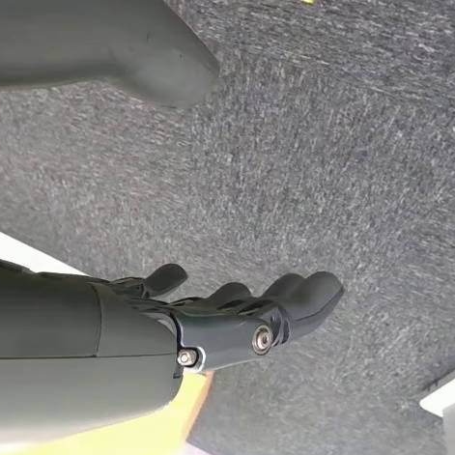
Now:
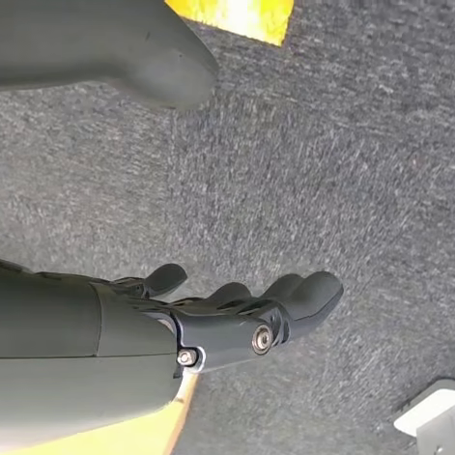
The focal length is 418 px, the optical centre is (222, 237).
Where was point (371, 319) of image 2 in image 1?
[400, 296]
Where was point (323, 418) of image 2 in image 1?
[346, 395]
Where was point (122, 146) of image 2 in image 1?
[145, 115]
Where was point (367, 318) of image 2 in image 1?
[396, 295]
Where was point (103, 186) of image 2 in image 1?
[127, 157]
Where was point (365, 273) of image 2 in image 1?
[395, 249]
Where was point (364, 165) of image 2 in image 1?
[399, 133]
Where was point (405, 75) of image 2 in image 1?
[448, 32]
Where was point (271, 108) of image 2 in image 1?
[300, 72]
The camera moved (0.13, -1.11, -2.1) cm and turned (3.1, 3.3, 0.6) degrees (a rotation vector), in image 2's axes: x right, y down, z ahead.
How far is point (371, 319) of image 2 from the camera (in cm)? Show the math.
Match in image 1: (400, 296)
Lens distortion: small
Corrected for the turn = (400, 296) rotated by (-3.1, -3.3, -0.6) degrees = (374, 316)
Parallax in x = 374 - 371 = 3 px, too small to triangulate
Estimated depth: about 101.9 cm
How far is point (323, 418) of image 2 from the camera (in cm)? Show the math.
Match in image 1: (346, 395)
Lens distortion: small
Corrected for the turn = (346, 395) rotated by (-3.1, -3.3, -0.6) degrees = (324, 418)
Parallax in x = 324 - 323 = 1 px, too small to triangulate
Estimated depth: about 143.5 cm
